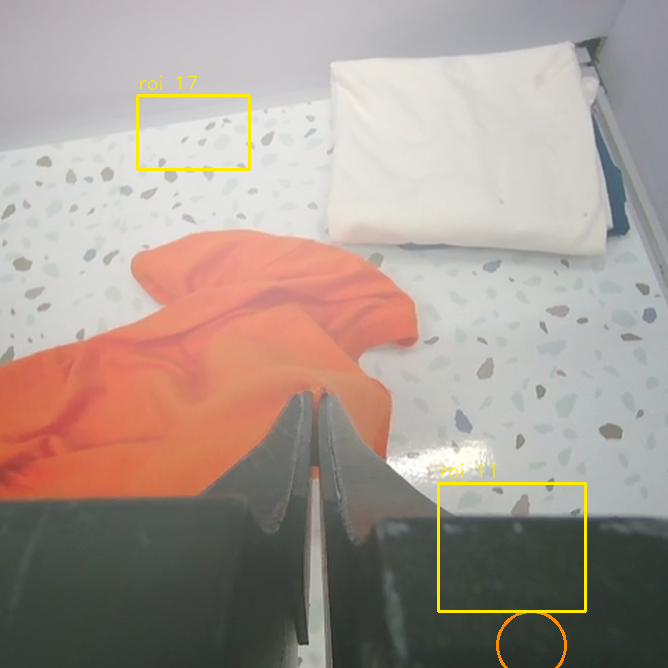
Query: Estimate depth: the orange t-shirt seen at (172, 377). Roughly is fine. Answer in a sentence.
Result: It's about 46 cm away.
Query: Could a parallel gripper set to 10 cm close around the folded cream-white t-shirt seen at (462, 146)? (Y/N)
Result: N.
